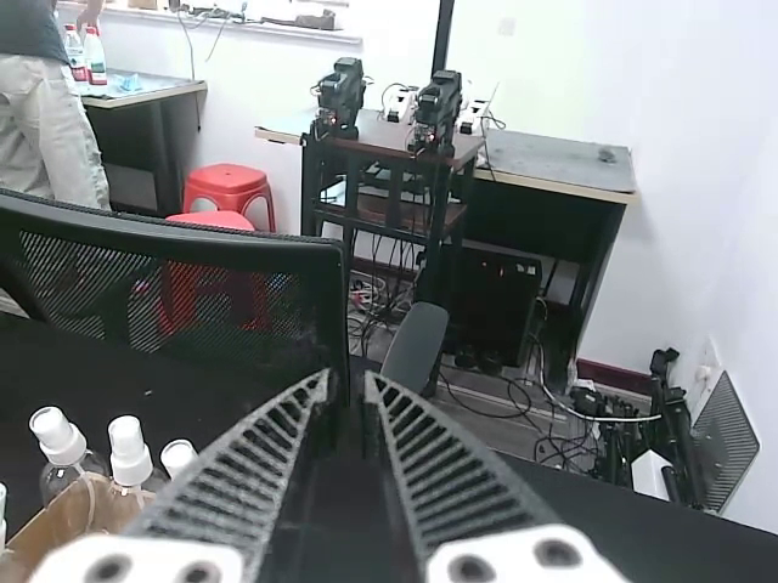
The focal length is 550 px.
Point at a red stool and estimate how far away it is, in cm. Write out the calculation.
Position in the image: (220, 187)
Opposite edges: (187, 182), (272, 203)
Apparent size = sqrt((272 - 187)**2 + (203 - 182)**2) = 88 px
True size ~ 29.1 cm
Distance from the camera = focal length * true size / apparent size = 550 * 29.1 / 88 = 181.9 cm
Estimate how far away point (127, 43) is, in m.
1.958
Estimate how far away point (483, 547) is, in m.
0.077
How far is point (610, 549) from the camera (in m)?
0.424
